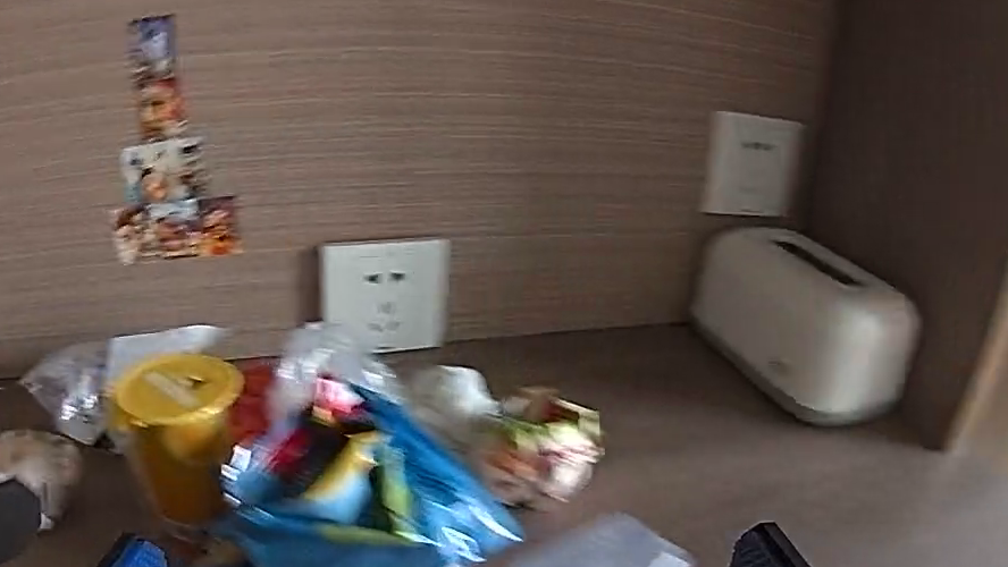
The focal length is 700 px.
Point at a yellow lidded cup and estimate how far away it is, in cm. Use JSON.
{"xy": [174, 437], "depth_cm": 27.7}
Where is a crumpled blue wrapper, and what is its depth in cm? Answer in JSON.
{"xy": [397, 509], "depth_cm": 25.8}
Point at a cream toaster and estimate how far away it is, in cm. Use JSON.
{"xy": [804, 341], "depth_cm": 43.6}
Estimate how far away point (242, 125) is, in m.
0.413
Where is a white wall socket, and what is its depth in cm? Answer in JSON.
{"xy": [386, 293], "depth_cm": 48.4}
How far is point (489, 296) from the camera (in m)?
0.520
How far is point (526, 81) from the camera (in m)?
0.447
